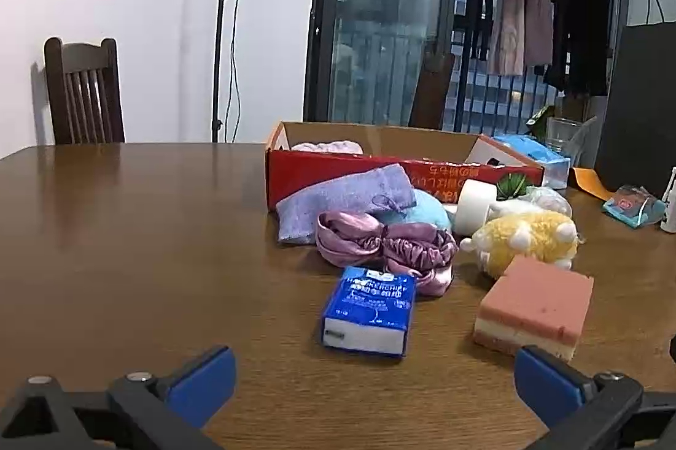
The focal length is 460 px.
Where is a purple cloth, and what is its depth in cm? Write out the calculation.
Location: (349, 239)
Opposite edges: (316, 237), (451, 264)
Span in pixels = √((451 - 316)² + (264 - 237)²) = 138 px
Actual span ≈ 11.2 cm
Depth = focal length · actual span / span in pixels = 460 · 11.2 / 138 = 37.3 cm
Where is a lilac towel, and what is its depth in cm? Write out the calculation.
Location: (380, 189)
Opposite edges: (280, 225), (408, 179)
Span in pixels = √((408 - 280)² + (225 - 179)²) = 136 px
Actual span ≈ 13.3 cm
Depth = focal length · actual span / span in pixels = 460 · 13.3 / 136 = 45.0 cm
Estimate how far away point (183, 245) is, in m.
0.406
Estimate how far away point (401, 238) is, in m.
0.380
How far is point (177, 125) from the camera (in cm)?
196.3
